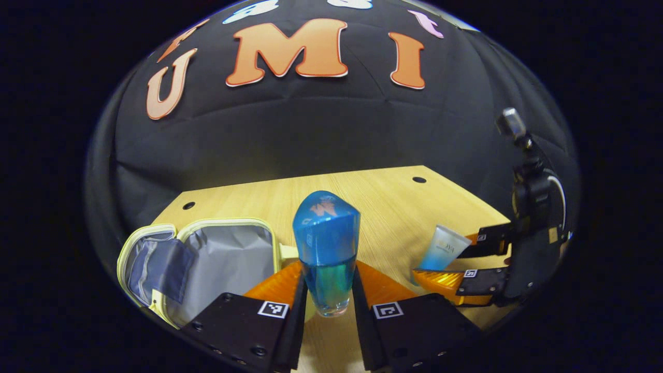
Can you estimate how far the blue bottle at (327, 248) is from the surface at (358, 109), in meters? ~0.576 meters
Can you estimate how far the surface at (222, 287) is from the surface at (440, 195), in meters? ~0.677 meters
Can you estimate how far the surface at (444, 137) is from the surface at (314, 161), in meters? ~0.678 meters
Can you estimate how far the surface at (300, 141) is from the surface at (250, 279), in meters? ~0.500 meters
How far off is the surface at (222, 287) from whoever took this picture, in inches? ~8.1 inches
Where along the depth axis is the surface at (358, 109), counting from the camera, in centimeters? ~52.4 centimeters
